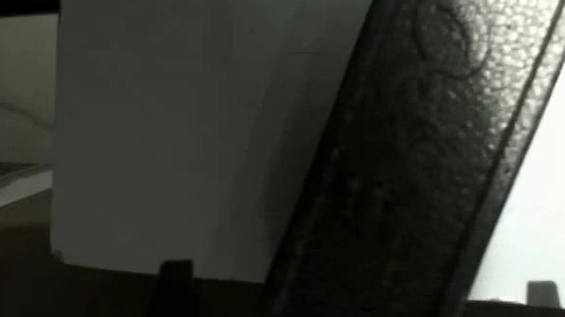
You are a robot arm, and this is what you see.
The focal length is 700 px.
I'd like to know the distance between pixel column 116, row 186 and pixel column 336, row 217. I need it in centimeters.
8.6 centimeters
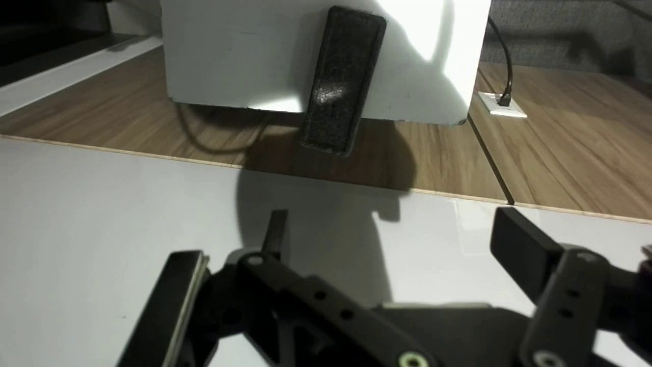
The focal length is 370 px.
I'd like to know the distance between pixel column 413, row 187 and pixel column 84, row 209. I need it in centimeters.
46.9 centimeters
